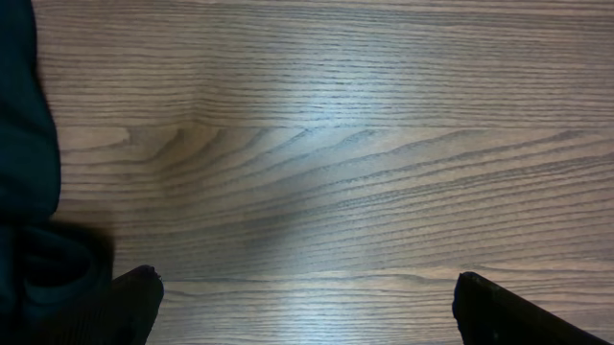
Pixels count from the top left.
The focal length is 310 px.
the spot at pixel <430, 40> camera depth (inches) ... 10
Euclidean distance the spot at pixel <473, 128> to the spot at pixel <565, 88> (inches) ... 4
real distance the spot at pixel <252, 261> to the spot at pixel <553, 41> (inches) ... 12
